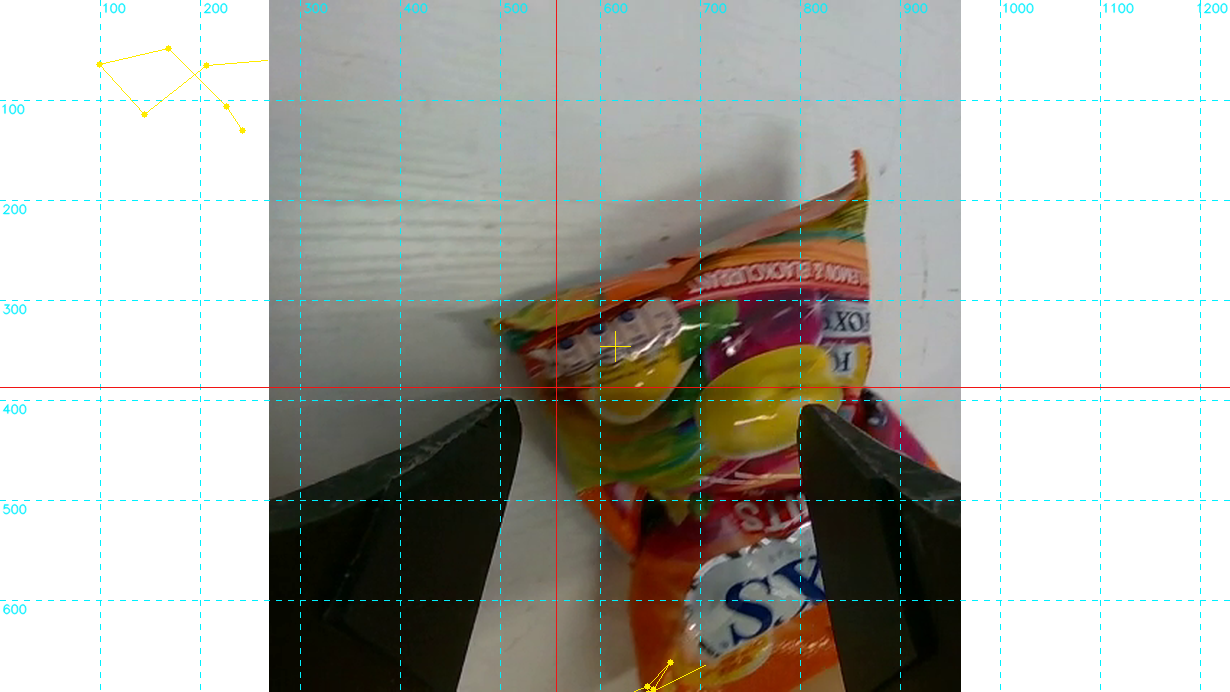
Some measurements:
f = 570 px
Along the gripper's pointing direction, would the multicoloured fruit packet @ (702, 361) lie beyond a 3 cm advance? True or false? False
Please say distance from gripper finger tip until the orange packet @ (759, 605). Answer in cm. 6.8 cm
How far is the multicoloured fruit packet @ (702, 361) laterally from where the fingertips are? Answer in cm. Right by 1.2 cm
